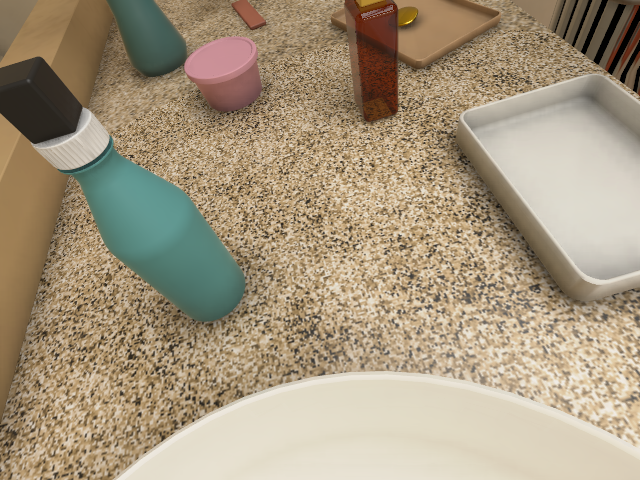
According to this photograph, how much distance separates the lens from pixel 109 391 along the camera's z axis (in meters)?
0.32

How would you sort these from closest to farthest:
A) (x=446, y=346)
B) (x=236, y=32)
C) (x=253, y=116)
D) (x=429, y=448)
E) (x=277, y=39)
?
1. (x=429, y=448)
2. (x=446, y=346)
3. (x=253, y=116)
4. (x=277, y=39)
5. (x=236, y=32)

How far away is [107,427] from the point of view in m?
0.30

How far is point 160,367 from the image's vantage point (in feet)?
1.05

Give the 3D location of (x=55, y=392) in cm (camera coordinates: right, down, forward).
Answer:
(-23.8, 13.7, 32.4)

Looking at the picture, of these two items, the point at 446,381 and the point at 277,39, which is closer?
the point at 446,381

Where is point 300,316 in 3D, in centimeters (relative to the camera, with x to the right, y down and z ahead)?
(-1.8, 6.9, 32.3)

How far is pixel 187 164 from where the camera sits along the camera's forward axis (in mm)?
472

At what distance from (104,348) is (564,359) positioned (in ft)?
1.29

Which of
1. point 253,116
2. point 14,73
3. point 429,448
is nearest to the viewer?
point 14,73

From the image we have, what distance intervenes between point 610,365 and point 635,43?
2.475 feet

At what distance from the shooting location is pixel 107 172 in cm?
20.8

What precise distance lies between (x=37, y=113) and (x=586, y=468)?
316 mm

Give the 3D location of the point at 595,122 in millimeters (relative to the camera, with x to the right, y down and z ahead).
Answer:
(294, -125, 384)

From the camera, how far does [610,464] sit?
0.548 ft

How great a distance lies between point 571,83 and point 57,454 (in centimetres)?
59.9

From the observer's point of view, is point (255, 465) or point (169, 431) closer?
point (255, 465)

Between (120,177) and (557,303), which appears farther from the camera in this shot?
(557,303)

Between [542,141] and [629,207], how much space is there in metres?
0.10

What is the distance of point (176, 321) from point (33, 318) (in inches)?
6.51

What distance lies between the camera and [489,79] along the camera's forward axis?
18.13 inches

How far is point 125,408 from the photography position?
304mm

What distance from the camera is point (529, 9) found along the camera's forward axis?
4.220 ft
